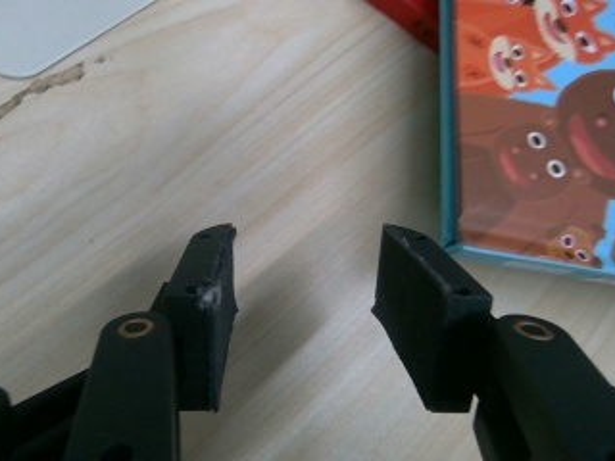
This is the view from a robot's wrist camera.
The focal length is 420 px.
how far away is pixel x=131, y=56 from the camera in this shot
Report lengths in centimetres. 13.2
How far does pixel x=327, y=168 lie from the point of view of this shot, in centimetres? 14.3
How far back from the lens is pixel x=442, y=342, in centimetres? 7.5
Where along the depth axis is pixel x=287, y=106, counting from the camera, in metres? 0.145
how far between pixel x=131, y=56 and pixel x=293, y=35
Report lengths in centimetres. 5.8
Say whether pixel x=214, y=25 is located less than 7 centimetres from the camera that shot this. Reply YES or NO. NO
